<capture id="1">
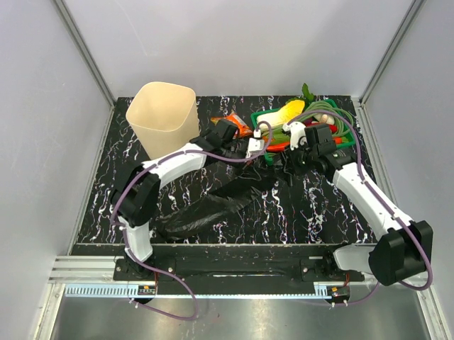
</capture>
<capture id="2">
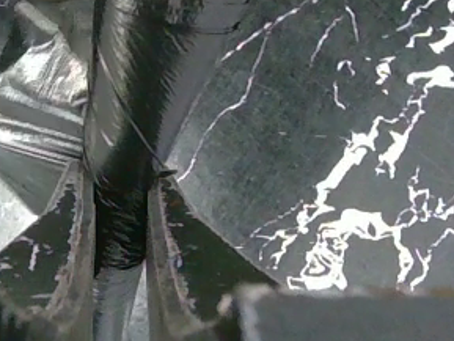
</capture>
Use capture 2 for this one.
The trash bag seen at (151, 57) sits 105 mm from the camera.
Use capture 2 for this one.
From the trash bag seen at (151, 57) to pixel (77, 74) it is 35 mm.
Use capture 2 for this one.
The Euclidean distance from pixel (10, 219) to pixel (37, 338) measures 279 mm.
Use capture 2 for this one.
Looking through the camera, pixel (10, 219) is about 305 mm away.
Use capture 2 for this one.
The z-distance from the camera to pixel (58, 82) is 134 mm.
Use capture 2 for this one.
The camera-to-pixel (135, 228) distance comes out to 134 mm.
